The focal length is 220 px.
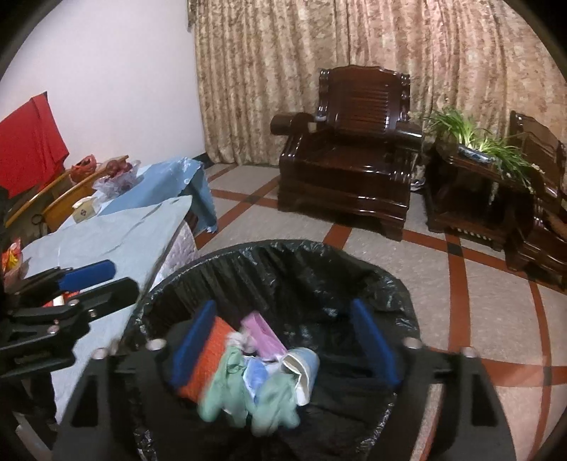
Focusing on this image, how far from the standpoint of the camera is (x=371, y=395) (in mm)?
161

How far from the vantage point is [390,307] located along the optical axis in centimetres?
19.9

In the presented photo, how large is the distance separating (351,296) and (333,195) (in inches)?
38.33

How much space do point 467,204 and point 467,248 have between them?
32.6 cm

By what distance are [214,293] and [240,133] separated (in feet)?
7.334

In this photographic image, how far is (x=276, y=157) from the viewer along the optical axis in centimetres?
214.8

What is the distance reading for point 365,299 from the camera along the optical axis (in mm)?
228

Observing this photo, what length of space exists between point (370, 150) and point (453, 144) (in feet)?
1.981

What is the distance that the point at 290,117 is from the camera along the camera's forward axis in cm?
107.5

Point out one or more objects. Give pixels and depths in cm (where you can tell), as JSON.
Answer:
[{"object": "tissue box", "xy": [83, 211]}, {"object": "red cloth", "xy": [30, 142]}, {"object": "paper cup", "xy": [301, 365], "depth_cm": 25.9}]

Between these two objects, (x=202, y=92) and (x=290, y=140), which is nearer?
(x=290, y=140)

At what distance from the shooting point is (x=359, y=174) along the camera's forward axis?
3.369 ft

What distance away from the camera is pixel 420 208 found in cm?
134.3

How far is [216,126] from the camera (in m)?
2.205

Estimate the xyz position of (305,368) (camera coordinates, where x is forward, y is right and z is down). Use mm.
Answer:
(255, 29, 169)

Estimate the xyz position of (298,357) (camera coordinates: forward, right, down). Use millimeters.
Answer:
(272, 21, 161)

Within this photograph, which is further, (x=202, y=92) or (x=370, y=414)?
(x=202, y=92)

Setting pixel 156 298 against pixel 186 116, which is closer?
pixel 156 298
